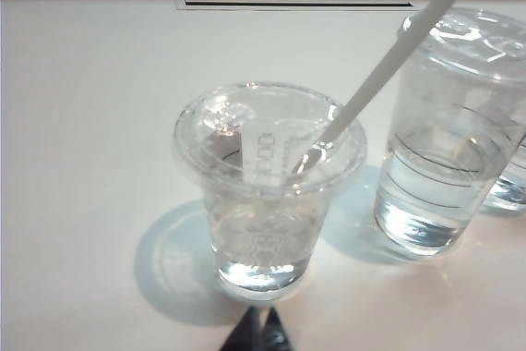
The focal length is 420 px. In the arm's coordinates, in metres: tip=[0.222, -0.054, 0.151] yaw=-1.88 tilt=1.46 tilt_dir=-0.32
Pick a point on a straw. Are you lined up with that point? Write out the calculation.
Straw: at (397, 62)
Where the gripper would land if lowered vertically: below the image
Offset right in the image ≈ 0.046 m
Offset up in the image ≈ 0.112 m
Image right, in the arm's axes = (cos(yaw), sin(yaw)) = (cos(-1.88), sin(-1.88)) = (-0.304, -0.953)
Image up, in the arm's axes = (-sin(yaw), cos(yaw)) = (0.953, -0.304)
Move = offset right × image right + offset up × image up = 0.046 × (-0.304, -0.953) + 0.112 × (0.953, -0.304) = (0.093, -0.078) m
New position = tip + move = (0.222, -0.054) + (0.093, -0.078) = (0.315, -0.132) m
Length of the move = √(0.093² + (-0.078)²) = 0.121 m
Lined up (within 0.02 m)? 0.121 ≥ 0.02, so no
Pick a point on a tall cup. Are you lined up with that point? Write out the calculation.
Tall cup: at (461, 145)
Where the gripper would land if lowered vertically: below the image
Offset right in the image ≈ 0.098 m
Offset up in the image ≈ 0.135 m
Image right, in the arm's axes = (cos(yaw), sin(yaw)) = (cos(-1.88), sin(-1.88)) = (-0.304, -0.953)
Image up, in the arm's axes = (-sin(yaw), cos(yaw)) = (0.953, -0.304)
Move = offset right × image right + offset up × image up = 0.098 × (-0.304, -0.953) + 0.135 × (0.953, -0.304) = (0.099, -0.134) m
New position = tip + move = (0.222, -0.054) + (0.099, -0.134) = (0.321, -0.188) m
Length of the move = √(0.099² + (-0.134)²) = 0.167 m
Lined up (within 0.02 m)? 0.167 ≥ 0.02, so no
